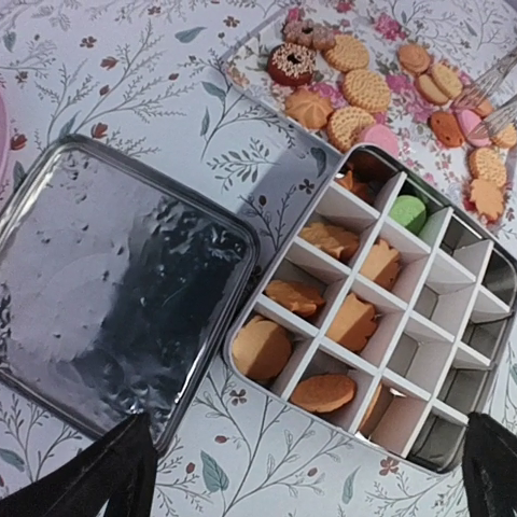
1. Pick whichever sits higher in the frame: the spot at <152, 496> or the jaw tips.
the jaw tips
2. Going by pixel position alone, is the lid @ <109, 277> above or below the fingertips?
above
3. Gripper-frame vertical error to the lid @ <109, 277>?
down 2.5 centimetres
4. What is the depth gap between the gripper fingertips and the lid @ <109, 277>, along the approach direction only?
13.5 centimetres
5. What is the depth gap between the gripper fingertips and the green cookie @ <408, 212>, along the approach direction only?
19.8 centimetres
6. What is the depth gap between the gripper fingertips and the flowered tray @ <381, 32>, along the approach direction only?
37.5 centimetres
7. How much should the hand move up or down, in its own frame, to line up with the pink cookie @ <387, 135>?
up 5.0 centimetres
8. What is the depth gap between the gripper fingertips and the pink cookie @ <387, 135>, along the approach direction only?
25.1 centimetres
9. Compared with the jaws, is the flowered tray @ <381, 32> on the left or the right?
right
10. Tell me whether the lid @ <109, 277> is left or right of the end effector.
left
